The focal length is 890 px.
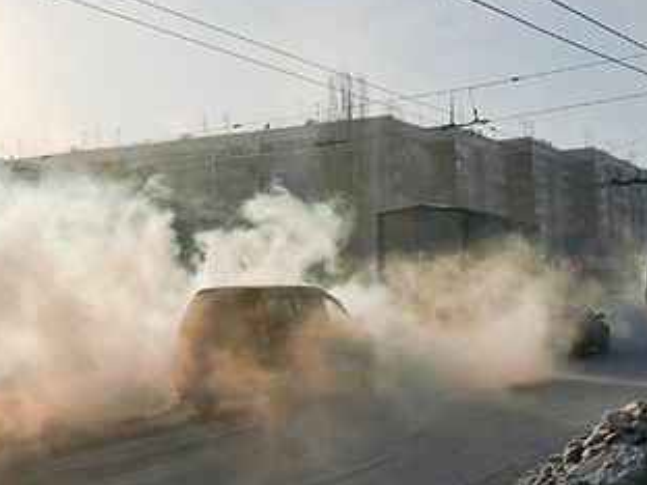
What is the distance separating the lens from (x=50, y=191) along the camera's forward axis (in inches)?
616

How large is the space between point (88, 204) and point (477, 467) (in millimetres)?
9784

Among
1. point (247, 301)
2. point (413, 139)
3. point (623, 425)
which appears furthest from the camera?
point (413, 139)

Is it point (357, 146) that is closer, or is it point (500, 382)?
point (500, 382)

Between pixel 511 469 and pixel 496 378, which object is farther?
pixel 496 378

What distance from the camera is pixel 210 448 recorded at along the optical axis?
31.8 ft

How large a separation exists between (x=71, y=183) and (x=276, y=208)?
10.1 m

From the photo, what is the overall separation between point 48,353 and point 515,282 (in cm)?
1374

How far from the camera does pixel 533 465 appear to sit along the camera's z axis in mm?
8284

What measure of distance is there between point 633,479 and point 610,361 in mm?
16003

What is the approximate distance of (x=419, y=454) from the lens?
896cm

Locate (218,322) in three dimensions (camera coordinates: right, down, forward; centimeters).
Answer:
(-143, 110, 1233)

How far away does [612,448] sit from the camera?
4828 mm

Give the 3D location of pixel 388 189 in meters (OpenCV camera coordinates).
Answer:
(4.71, -3.77, 63.48)

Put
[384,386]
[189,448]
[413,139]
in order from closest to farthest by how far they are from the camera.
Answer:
[189,448] → [384,386] → [413,139]

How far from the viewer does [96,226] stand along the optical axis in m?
15.2

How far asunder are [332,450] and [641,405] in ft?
13.3

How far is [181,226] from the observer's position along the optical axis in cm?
2204

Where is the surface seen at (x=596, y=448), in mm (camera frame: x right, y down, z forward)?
(1551, 1173, 4999)

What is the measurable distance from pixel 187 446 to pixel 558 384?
7591 millimetres

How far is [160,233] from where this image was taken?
644 inches

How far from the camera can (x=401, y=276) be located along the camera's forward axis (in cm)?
2309
